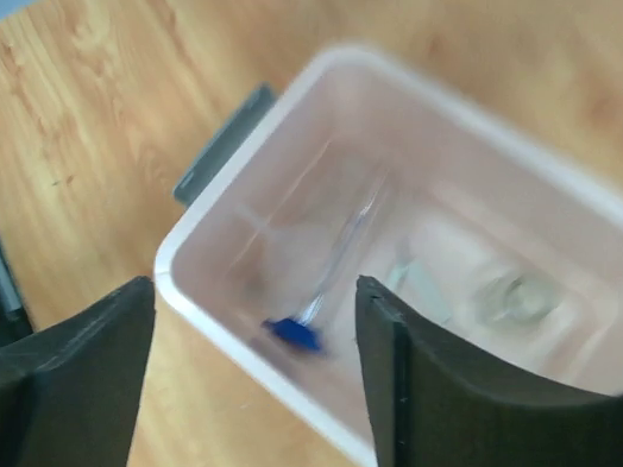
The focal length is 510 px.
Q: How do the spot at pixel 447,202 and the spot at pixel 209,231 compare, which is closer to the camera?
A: spot at pixel 209,231
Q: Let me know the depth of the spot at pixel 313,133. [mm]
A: 417
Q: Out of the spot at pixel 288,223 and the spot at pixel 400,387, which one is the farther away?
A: spot at pixel 288,223
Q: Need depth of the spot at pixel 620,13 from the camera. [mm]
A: 513
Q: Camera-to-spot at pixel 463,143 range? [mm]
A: 370
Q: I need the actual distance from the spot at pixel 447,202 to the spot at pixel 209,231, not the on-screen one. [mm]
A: 231
